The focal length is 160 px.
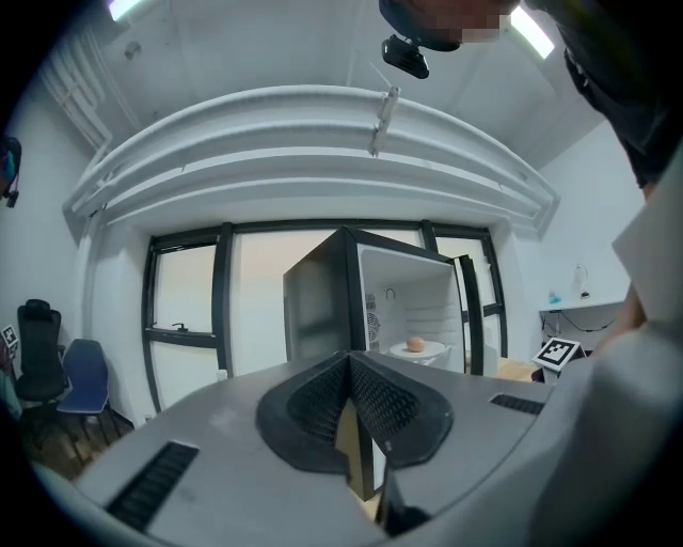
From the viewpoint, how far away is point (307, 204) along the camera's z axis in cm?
102.0

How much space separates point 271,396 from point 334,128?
3.384 feet

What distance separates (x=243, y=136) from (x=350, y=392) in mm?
1106

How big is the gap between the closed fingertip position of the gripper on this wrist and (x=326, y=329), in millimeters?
132

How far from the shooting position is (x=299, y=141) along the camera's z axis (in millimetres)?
718

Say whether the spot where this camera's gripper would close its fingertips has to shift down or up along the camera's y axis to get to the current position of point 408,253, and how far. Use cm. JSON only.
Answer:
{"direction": "up", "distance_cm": 9.1}

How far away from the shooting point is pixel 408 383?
0.066 metres

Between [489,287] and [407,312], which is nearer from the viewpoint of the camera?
[407,312]

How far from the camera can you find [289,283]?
1.338 feet

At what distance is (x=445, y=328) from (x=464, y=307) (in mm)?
88

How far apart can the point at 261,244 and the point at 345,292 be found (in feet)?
3.853

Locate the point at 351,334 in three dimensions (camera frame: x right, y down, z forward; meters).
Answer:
(0.009, 0.073, 0.186)

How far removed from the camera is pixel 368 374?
0.281ft

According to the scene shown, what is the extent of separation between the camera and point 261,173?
3.010 ft

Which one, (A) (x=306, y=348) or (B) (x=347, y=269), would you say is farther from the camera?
(A) (x=306, y=348)

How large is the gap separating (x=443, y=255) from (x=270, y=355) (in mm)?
1165

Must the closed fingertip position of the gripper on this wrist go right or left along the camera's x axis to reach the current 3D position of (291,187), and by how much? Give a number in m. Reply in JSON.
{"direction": "left", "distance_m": 0.345}

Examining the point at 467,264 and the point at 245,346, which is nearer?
the point at 467,264

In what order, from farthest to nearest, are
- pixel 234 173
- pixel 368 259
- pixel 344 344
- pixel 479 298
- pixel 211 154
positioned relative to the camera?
pixel 234 173
pixel 211 154
pixel 479 298
pixel 368 259
pixel 344 344

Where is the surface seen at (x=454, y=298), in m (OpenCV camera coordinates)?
(0.322, 0.073, 0.418)

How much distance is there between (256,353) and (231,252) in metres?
0.771

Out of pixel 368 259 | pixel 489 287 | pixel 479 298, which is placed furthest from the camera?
pixel 489 287

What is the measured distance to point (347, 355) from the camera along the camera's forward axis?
103 mm

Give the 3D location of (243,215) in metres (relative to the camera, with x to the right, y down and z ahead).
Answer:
(-0.731, -0.428, 1.028)

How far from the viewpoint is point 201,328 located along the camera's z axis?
959 millimetres

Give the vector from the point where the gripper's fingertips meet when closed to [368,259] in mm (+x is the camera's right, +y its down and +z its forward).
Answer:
(33, -78, 156)

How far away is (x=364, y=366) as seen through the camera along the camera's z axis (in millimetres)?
90
